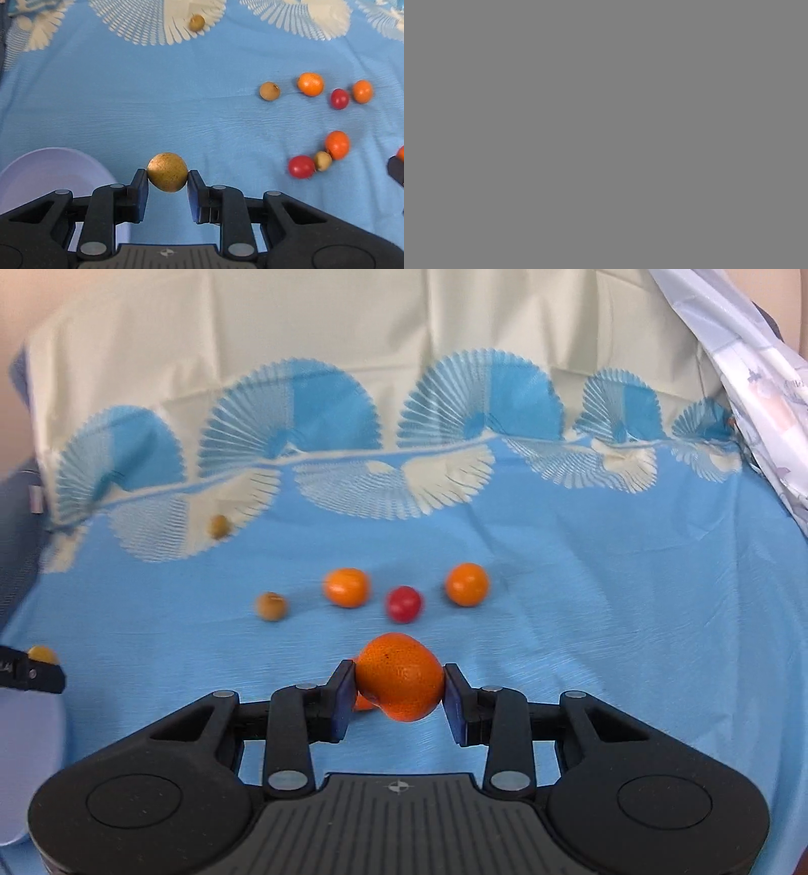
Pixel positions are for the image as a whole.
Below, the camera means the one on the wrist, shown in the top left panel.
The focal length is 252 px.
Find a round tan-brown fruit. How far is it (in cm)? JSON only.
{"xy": [167, 172], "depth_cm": 13.3}
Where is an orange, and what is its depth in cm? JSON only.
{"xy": [337, 144], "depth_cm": 25.7}
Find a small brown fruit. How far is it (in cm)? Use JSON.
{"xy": [269, 91], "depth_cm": 31.4}
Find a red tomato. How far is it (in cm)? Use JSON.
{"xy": [339, 99], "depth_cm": 30.0}
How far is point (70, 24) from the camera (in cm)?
38.5
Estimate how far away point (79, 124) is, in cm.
32.1
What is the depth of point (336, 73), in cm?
33.9
